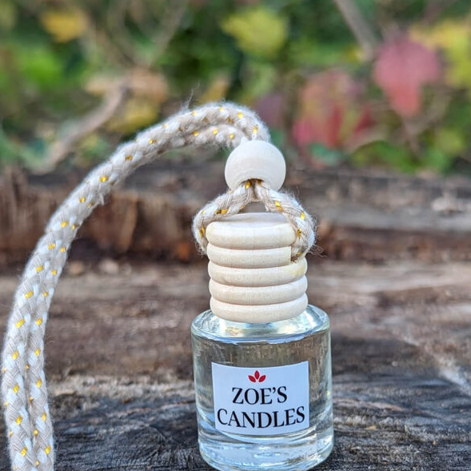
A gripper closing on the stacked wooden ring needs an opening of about 2.1 centimetres.
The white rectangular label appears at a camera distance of 26.1 centimetres.
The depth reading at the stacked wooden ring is 25.5 centimetres.
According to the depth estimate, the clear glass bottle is 26.1 centimetres from the camera.
